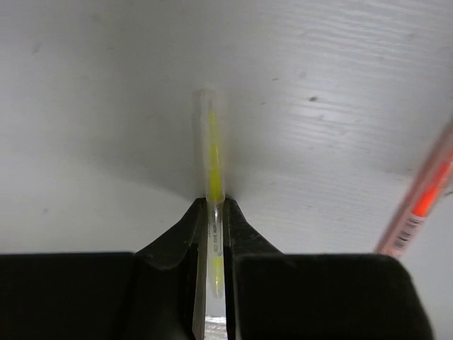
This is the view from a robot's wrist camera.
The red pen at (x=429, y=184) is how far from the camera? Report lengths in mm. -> 133
